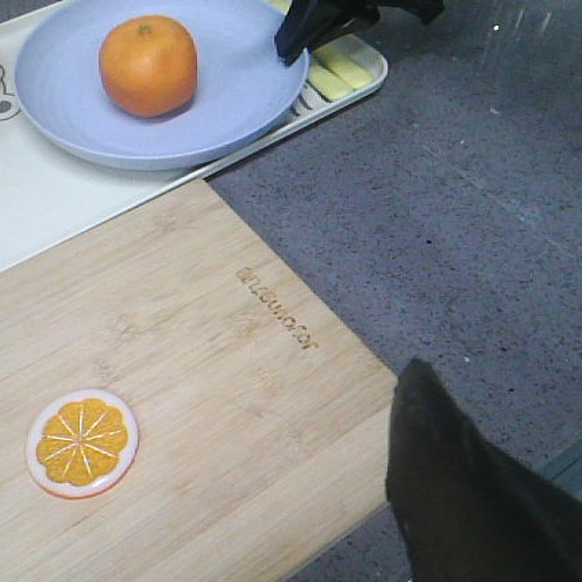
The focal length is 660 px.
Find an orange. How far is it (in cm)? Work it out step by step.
Position in the image: (149, 57)
Edge pixels: (101, 78), (197, 54)
Span in the image = √((197 − 101)² + (78 − 54)²) = 99 px
Actual span ≈ 7.2 cm
Depth = focal length × actual span ÷ span in the image = 660 × 7.2 ÷ 99 = 48.0 cm
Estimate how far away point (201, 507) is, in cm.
31.5
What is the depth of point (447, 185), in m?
0.457
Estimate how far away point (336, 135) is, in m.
0.495
